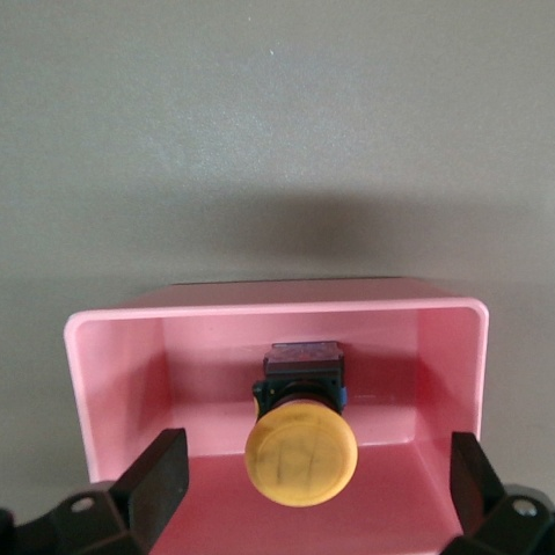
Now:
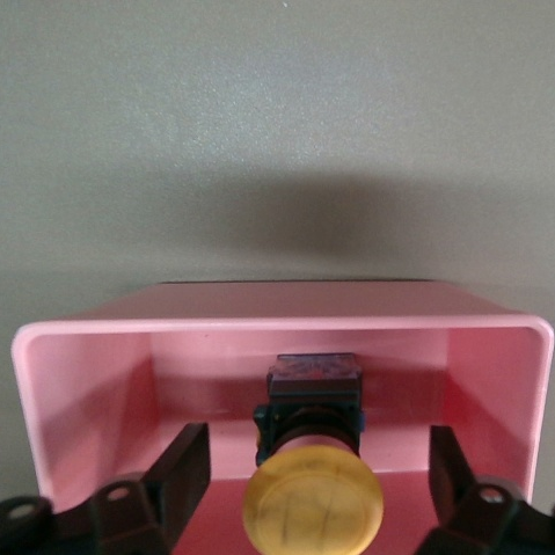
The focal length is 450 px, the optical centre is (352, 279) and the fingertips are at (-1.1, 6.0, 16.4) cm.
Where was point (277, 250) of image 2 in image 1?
[269, 255]
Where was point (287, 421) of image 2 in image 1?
[280, 392]
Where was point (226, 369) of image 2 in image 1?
[228, 357]
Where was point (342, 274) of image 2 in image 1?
[326, 273]
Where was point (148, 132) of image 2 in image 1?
[160, 159]
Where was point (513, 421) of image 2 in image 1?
[464, 388]
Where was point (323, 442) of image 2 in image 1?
[308, 402]
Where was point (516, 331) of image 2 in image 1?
[459, 311]
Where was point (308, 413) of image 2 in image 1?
[297, 385]
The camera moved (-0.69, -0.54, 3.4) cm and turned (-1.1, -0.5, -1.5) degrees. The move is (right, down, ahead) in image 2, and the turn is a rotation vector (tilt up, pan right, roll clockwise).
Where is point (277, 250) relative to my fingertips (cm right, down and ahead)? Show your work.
Match in image 1: (269, 255)
Lens distortion: small
Without the rotation = (269, 255) rotated by (1.1, 0.5, 1.5) degrees = (274, 244)
Shift in y = 244 - 250 = -6 px, too small to triangulate
Depth ~ 18.4 cm
Right of the camera = (x - centre x) * depth / focal length = (277 - 352) * 18.4 / 450 = -3.1 cm
Down from the camera = (y - centre y) * depth / focal length = (250 - 279) * 18.4 / 450 = -1.2 cm
From the fingertips = (right, down, depth) - fingertips = (-3.1, -1.2, 18.4) - (-1.1, 6.0, 16.4) = (-2.0, -7.2, 2.0) cm
If I closed now, would that point be between the fingertips? no
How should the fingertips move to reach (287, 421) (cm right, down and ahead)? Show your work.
Match in image 1: (280, 392)
Lens distortion: small
Without the rotation = (280, 392) rotated by (1.1, 0.5, 1.5) degrees = (282, 381)
Shift in y = 381 - 421 = -40 px
Pixels from centre = 381 - 279 = 102 px
Depth = (focal length * move down - pixels from centre * move ahead) / shift = (450 * (-0.54) - 102 * 3.4) / (-40) = (-243 - 346.8) / (-40) = -589.8 / (-40) = 14.7 cm
Right of the camera = (x - centre x) * depth / focal length = (287 - 352) * 14.7 / 450 = -2.1 cm
Down from the camera = (y - centre y) * depth / focal length = (421 - 279) * 14.7 / 450 = 4.6 cm
From the fingertips = (right, down, depth) - fingertips = (-2.1, 4.6, 14.7) - (-1.1, 6.0, 16.4) = (-1.0, -1.4, -1.7) cm
If I closed now, would that point be between the fingertips? maybe
